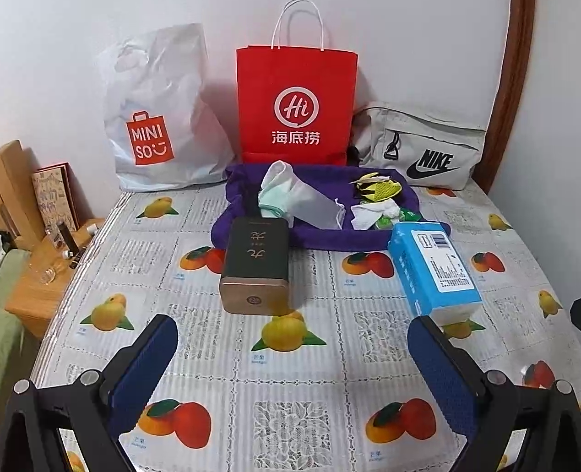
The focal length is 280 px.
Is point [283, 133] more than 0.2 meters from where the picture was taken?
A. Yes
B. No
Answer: A.
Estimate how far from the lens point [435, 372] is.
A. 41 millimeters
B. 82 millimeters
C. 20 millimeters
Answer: B.
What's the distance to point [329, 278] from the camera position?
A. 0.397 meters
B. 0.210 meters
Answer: A.
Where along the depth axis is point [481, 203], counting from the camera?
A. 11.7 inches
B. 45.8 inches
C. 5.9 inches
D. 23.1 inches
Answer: D.
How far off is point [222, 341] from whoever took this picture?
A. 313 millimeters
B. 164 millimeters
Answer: A.
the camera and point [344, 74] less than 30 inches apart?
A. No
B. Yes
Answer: B.
